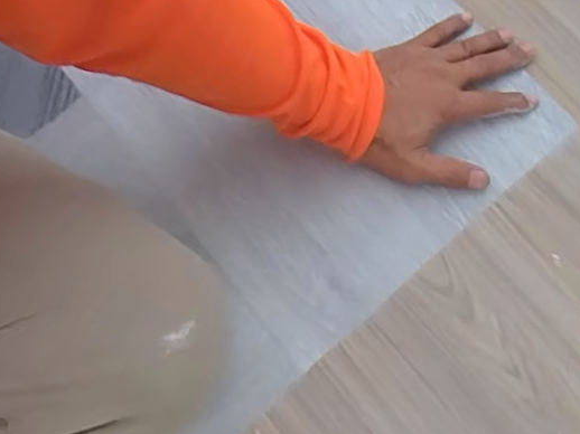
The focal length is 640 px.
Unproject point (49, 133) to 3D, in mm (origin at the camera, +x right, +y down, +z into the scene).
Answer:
(-201, -72, 574)

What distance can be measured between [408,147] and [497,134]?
0.284 feet

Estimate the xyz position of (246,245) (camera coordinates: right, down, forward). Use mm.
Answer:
(-34, 22, 540)

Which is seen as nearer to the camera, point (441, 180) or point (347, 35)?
point (441, 180)

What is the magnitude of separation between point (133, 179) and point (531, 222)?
1.090 feet

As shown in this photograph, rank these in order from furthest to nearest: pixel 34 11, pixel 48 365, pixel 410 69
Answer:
1. pixel 410 69
2. pixel 48 365
3. pixel 34 11

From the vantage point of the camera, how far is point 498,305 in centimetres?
50.3

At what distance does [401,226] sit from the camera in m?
0.52

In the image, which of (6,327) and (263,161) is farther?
(263,161)

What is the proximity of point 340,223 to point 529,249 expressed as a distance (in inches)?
6.09

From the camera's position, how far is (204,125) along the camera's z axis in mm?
562

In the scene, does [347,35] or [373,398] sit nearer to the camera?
[373,398]

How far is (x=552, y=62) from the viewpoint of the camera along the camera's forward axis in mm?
525

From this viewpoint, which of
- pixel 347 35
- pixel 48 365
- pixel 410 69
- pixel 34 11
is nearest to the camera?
pixel 34 11

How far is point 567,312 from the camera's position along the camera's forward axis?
1.613 feet

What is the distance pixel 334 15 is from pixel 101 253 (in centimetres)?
29.4

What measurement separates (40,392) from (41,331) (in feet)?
0.11

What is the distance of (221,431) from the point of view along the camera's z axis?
0.51m

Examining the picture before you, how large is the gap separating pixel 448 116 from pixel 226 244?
208mm

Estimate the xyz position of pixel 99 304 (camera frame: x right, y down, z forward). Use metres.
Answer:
(-0.108, 0.049, 0.399)

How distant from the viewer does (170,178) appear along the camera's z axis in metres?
0.56

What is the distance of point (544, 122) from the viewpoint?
1.698ft

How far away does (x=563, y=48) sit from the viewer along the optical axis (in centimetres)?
52.8
